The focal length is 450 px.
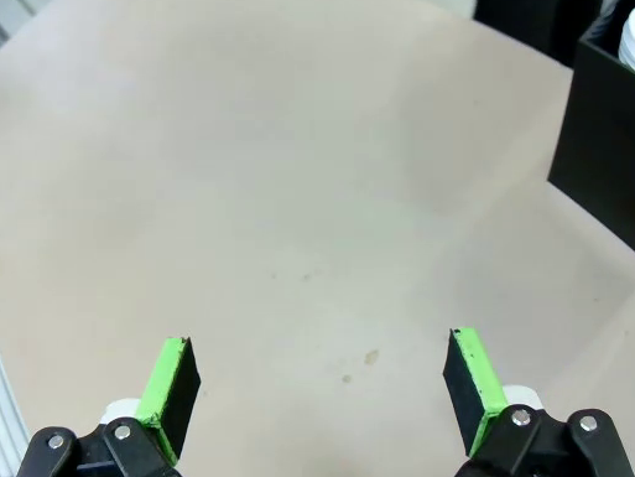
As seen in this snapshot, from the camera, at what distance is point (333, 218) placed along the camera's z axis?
0.351 meters

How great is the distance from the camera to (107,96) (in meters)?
0.515

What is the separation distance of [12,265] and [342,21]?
46.2 cm

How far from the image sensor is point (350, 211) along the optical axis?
350 millimetres

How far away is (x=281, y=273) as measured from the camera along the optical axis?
343mm

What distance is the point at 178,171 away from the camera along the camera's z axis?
0.418m

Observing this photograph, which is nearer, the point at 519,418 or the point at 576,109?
the point at 519,418

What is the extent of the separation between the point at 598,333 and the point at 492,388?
215 millimetres

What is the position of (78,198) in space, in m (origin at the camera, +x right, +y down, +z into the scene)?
(-0.260, -0.043, 0.445)

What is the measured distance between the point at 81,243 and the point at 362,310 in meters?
0.293

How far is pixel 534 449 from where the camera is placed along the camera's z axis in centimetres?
8.8

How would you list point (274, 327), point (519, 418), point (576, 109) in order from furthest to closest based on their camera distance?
1. point (274, 327)
2. point (576, 109)
3. point (519, 418)

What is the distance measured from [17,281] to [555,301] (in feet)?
1.679

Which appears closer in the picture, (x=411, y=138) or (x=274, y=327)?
(x=274, y=327)

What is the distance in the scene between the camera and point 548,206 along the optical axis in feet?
1.011

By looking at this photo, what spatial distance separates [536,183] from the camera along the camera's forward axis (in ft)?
1.046

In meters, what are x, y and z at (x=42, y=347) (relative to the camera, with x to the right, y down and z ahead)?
(-0.264, 0.107, 0.372)
